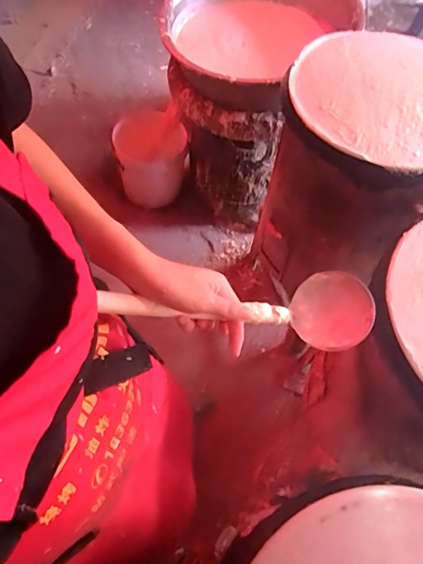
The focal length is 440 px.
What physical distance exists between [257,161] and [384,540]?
107.5 centimetres

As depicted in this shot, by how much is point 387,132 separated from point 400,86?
141 millimetres

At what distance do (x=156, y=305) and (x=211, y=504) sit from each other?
3.315 ft

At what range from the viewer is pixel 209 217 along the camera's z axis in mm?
1645

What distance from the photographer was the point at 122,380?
425 millimetres

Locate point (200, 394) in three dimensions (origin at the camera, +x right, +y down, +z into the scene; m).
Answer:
(-0.034, 0.365, 1.424)

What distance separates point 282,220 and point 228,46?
0.545 meters

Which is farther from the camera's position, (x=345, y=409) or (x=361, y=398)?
(x=345, y=409)

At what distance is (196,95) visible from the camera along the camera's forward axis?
117.4 cm

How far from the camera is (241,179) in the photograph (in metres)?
1.407

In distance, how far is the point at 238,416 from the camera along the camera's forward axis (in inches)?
54.26

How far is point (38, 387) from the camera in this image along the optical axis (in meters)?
0.256

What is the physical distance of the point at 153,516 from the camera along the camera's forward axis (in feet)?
2.006

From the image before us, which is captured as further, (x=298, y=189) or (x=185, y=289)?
(x=298, y=189)

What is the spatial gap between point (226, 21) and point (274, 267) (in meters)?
0.723

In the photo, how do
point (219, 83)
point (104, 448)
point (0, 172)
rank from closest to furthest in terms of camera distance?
point (0, 172)
point (104, 448)
point (219, 83)

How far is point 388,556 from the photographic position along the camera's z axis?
0.447 metres

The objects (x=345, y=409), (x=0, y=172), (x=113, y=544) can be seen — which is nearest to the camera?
(x=0, y=172)

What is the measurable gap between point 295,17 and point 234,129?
42.0 centimetres

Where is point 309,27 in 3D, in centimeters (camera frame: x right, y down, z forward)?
(28.8, -74.6, 127.8)

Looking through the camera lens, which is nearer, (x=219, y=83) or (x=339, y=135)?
(x=339, y=135)

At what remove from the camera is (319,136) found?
0.759m

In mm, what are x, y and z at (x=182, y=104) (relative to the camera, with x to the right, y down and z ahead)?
(-78, -481, 1184)
